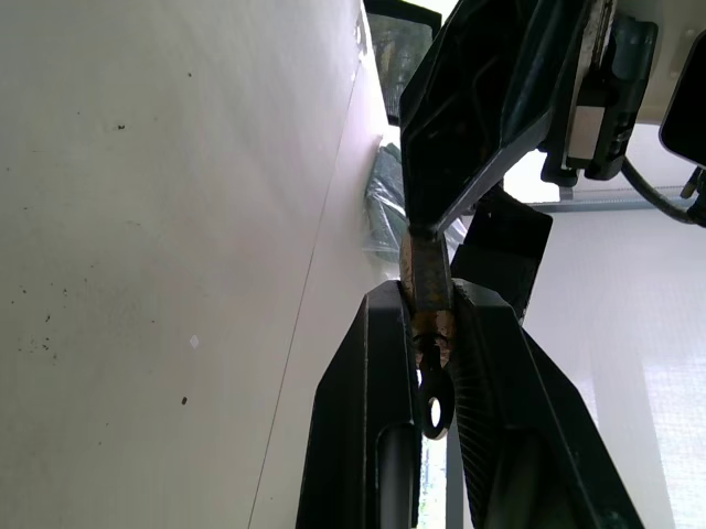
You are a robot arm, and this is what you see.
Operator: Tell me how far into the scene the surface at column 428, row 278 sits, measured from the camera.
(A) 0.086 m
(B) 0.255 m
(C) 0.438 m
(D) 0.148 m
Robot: A
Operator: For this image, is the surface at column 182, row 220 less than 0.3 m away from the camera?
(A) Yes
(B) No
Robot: A
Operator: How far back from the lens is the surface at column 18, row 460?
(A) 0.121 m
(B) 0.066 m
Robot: A
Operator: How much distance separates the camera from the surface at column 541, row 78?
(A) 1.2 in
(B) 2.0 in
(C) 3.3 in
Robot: C
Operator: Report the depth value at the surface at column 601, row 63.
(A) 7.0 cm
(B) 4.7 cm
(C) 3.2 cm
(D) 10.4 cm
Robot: D
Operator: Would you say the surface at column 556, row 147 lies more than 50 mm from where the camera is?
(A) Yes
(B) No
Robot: A
